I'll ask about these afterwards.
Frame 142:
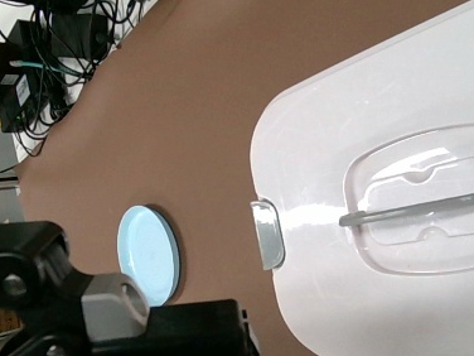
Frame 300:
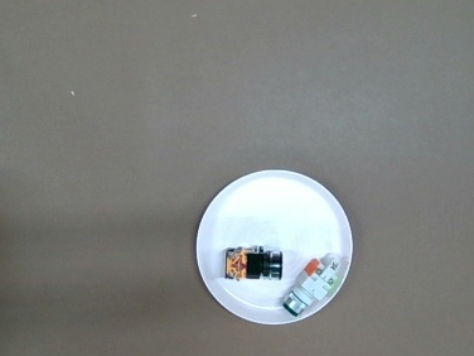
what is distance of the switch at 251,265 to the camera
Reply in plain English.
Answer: The distance from the camera to the switch at 251,265 comes out to 55.8cm.
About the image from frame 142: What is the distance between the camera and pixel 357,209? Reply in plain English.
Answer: From the lens, pixel 357,209 is about 38.0cm away.
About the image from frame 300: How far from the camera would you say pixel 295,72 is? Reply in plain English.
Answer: The distance from the camera to pixel 295,72 is 58.4cm.
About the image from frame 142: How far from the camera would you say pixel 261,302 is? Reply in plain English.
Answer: The z-distance from the camera to pixel 261,302 is 68.0cm.
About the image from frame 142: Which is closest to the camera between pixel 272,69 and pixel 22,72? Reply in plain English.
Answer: Depth-wise, of pixel 272,69 and pixel 22,72, the nearer is pixel 272,69.
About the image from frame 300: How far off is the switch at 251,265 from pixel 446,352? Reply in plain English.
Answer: From pixel 446,352 to the switch at 251,265 it is 27.7cm.
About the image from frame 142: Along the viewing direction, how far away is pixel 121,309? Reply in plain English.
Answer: The estimated depth of pixel 121,309 from the camera is 11.5cm.
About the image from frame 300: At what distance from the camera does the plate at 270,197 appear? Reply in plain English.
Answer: The depth of the plate at 270,197 is 58.4cm.
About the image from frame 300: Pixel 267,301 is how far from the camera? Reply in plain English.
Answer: Seen from the camera, pixel 267,301 lies at a depth of 58.7cm.
